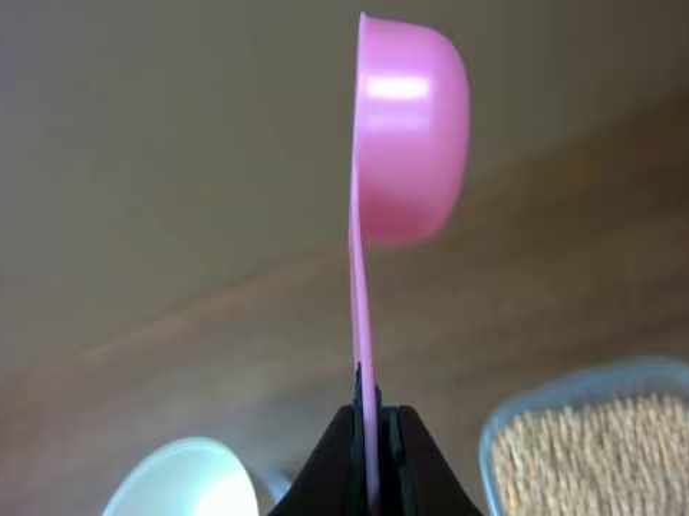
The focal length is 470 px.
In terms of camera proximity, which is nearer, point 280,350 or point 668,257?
point 668,257

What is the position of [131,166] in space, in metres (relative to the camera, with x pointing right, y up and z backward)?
(-0.216, 0.093, -0.489)

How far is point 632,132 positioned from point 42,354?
2.815ft

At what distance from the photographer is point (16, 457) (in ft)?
2.178

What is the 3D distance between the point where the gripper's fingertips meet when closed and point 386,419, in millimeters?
10

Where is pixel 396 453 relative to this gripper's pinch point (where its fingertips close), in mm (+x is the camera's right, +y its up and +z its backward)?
(2, 3, 20)

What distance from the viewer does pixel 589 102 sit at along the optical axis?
1.572 ft

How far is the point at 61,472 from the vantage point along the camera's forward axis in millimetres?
608

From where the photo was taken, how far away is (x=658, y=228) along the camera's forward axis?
0.411 m

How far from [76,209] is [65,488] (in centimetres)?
34.3

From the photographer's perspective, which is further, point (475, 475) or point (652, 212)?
point (652, 212)

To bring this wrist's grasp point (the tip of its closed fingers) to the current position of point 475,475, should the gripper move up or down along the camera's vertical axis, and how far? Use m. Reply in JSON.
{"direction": "down", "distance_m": 0.144}

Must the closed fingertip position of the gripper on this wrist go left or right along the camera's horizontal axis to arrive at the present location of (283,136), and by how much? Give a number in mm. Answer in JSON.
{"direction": "left", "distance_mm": 68}

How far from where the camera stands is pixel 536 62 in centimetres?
43.9

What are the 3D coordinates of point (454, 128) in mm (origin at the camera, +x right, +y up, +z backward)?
(27, 31, -111)

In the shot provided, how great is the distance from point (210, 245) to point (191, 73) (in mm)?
228

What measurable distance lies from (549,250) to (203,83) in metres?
0.365

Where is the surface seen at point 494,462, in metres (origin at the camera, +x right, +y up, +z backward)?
(0.102, -0.138, -0.307)

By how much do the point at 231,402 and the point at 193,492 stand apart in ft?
0.402

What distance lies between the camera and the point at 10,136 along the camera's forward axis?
450 mm

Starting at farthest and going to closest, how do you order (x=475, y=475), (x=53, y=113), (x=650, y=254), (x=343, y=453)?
(x=53, y=113) → (x=650, y=254) → (x=475, y=475) → (x=343, y=453)

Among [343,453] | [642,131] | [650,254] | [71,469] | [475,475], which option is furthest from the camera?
[71,469]

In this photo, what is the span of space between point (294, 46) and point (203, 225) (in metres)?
0.246

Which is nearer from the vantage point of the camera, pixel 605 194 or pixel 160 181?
pixel 605 194

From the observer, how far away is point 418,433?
7.7 centimetres

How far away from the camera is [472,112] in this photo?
47.6cm

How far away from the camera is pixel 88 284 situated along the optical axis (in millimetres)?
621
